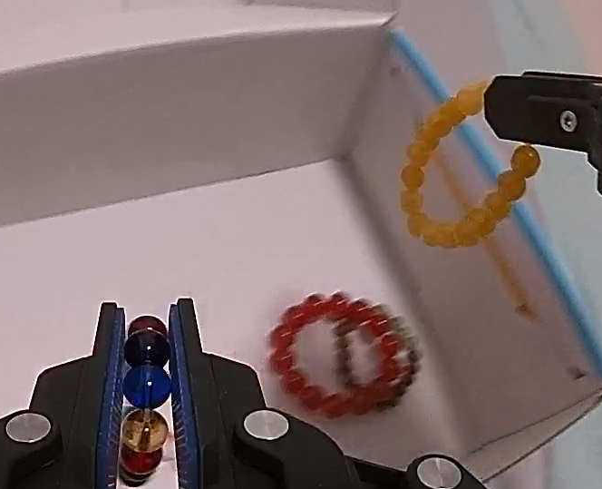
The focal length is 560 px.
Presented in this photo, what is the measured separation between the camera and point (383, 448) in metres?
0.298

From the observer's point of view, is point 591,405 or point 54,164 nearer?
point 591,405

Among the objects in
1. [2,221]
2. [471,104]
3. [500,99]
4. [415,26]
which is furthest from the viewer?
[415,26]

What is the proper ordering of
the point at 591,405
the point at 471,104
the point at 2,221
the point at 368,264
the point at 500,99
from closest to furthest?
the point at 500,99, the point at 471,104, the point at 591,405, the point at 2,221, the point at 368,264

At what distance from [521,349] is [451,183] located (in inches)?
3.70

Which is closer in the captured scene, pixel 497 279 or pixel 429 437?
pixel 497 279

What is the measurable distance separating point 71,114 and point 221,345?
149 mm

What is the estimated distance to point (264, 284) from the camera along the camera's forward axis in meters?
0.332

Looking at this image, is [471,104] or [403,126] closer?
[471,104]

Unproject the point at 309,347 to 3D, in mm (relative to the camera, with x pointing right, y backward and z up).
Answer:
(6, -317, -58)

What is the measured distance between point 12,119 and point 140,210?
0.362 feet

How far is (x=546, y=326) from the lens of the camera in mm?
249

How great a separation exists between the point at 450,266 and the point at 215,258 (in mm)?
139

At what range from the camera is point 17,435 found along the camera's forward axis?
68 mm

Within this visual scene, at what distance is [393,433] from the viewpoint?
0.303m

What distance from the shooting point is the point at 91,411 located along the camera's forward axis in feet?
0.265

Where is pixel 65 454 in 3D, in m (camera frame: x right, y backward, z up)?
(-0.032, -0.071, -0.031)

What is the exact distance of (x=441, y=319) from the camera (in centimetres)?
33.0

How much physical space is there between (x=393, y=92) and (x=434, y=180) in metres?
0.059

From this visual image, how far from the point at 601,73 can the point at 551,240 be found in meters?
0.297

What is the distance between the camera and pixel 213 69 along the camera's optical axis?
0.277 m

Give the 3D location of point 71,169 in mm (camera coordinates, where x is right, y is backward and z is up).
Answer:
(-128, -292, 42)

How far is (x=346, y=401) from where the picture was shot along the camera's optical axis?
0.971 ft
